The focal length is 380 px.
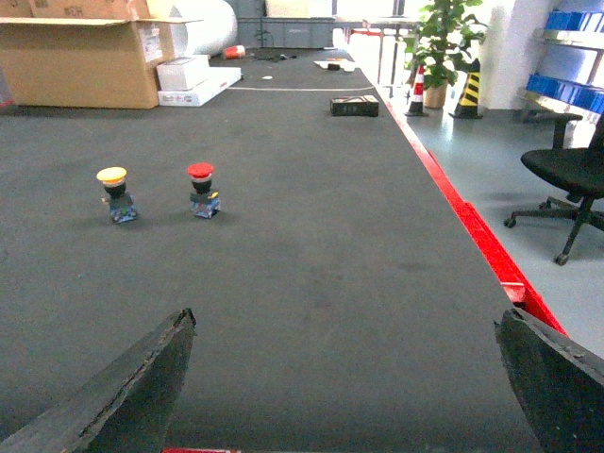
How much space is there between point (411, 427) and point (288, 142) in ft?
2.473

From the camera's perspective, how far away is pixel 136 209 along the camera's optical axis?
627 mm

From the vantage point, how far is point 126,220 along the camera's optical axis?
588 millimetres

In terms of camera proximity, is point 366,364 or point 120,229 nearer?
point 366,364

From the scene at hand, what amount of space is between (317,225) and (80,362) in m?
0.354

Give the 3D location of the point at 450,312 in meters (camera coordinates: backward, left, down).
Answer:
(-0.425, -0.160, 0.088)

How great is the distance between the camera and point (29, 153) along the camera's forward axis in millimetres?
869

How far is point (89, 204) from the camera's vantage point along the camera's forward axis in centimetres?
64.0

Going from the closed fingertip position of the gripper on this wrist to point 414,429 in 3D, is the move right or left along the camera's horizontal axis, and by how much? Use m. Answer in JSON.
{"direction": "right", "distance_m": 0.083}

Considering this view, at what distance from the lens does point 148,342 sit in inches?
3.34

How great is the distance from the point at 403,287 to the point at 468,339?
9.6cm

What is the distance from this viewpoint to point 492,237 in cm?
57.1

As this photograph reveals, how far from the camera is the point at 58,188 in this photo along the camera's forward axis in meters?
0.701

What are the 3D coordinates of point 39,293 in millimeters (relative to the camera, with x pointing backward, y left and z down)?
(-447, 318, 69)

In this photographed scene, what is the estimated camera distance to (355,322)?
412 millimetres

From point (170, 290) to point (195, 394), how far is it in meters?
0.146

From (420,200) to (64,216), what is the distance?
23.39 inches

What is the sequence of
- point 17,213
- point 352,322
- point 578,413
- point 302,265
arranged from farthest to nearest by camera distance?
point 17,213 → point 302,265 → point 352,322 → point 578,413

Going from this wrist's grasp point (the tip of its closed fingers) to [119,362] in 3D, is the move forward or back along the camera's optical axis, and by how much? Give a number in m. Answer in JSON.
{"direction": "back", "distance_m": 0.025}

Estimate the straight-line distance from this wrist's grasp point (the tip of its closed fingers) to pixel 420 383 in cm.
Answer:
29.5

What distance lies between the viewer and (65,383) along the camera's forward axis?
347mm

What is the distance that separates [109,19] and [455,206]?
1.111 metres

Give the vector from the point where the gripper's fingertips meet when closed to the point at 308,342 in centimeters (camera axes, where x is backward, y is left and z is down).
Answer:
(-28.7, 0.9, 8.7)

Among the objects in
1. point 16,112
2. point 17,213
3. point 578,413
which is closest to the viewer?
point 578,413

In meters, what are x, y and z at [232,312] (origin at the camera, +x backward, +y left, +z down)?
(-0.421, 0.084, 0.087)

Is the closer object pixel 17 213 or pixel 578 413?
pixel 578 413
